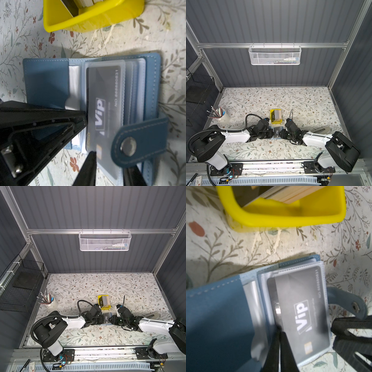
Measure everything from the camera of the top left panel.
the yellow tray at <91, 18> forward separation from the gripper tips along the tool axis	44 mm
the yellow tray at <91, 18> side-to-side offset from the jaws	left: 15 mm
